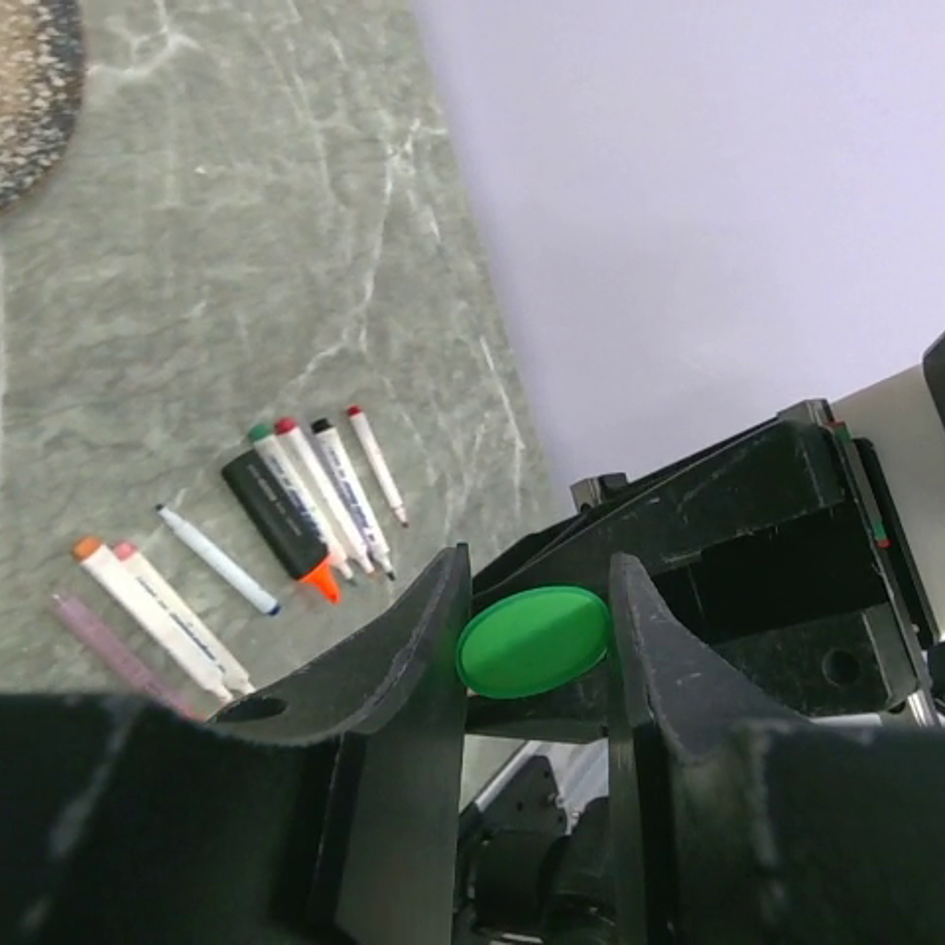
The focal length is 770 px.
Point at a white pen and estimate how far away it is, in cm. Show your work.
Pixel: (182, 530)
Edge pixels: (157, 506), (277, 614)
Size in pixels = √((277 − 157)² + (614 − 506)²) = 161 px
Actual size ≈ 8.5 cm
Depth = focal length × actual size / size in pixels = 770 × 8.5 / 161 = 40.7 cm
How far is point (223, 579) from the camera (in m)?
0.401
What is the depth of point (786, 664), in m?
0.162
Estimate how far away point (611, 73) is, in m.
0.628
